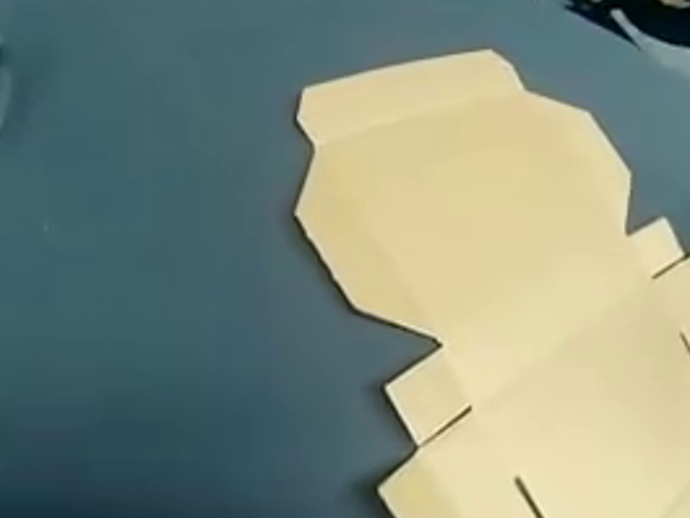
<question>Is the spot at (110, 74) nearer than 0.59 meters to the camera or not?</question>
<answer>Yes.</answer>
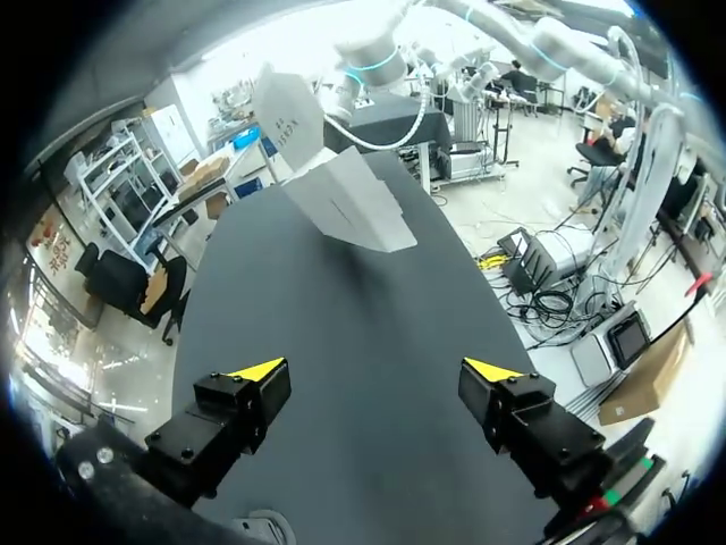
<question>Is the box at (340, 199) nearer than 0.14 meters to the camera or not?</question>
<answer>No.</answer>
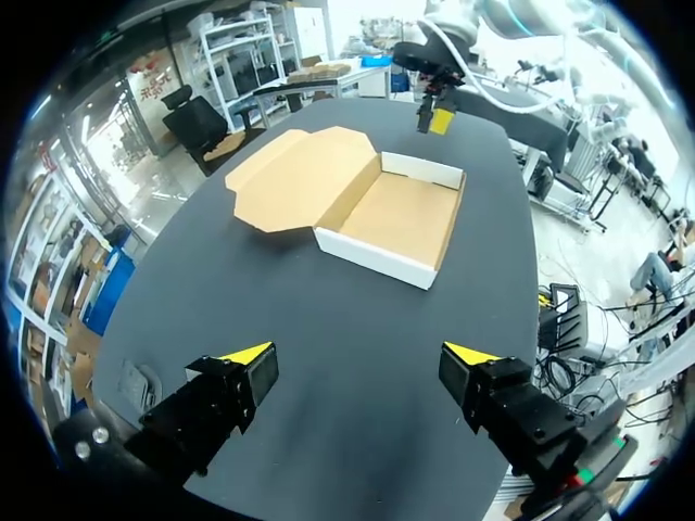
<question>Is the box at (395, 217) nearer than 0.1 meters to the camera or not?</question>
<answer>No.</answer>
